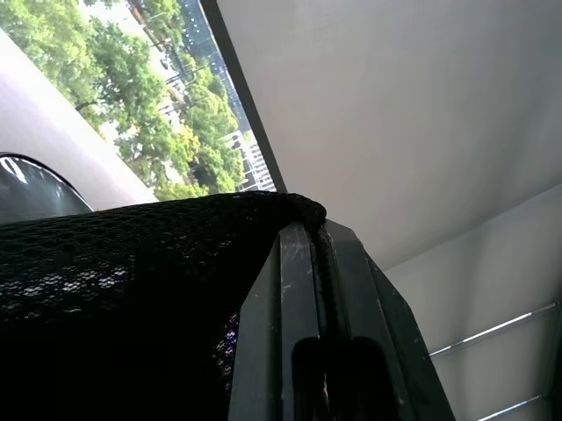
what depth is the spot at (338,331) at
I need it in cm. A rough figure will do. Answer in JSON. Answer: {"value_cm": 6}
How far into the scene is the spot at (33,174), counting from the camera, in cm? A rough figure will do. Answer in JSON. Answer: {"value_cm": 35}
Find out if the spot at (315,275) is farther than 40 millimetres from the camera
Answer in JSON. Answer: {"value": true}
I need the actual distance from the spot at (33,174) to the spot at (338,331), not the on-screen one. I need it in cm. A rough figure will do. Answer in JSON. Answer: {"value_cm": 39}
